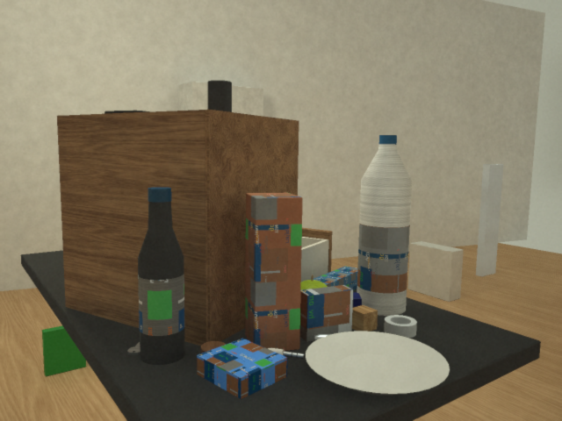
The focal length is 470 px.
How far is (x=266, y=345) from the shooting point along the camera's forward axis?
2.158 ft

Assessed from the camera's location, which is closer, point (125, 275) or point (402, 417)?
point (402, 417)

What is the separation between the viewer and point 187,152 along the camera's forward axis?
2.151ft

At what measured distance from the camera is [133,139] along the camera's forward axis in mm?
708

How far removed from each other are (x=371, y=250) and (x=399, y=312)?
122 mm

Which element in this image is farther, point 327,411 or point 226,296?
point 226,296

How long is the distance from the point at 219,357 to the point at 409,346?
0.262 metres

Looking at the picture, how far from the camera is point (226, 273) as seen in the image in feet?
2.283

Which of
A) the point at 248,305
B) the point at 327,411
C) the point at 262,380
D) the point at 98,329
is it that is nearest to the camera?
the point at 327,411

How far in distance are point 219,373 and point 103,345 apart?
0.720 feet

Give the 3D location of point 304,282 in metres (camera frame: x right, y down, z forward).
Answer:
(0.039, 0.121, 0.786)

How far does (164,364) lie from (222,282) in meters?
0.137

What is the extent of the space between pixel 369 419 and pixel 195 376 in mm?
219

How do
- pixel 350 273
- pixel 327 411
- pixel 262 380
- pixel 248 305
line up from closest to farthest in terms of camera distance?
pixel 327 411, pixel 262 380, pixel 248 305, pixel 350 273

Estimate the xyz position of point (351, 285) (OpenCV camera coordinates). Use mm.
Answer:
(143, 152, 951)

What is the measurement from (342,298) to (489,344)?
22.7 cm

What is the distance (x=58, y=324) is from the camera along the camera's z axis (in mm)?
2635

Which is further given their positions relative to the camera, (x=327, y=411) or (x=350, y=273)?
(x=350, y=273)

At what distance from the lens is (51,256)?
122.2cm

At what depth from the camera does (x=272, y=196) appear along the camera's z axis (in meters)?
0.644

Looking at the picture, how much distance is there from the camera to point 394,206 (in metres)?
0.793

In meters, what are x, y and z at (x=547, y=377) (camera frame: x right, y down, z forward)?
(1.182, 0.742, 2.086)

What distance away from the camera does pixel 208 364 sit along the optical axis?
0.574 metres
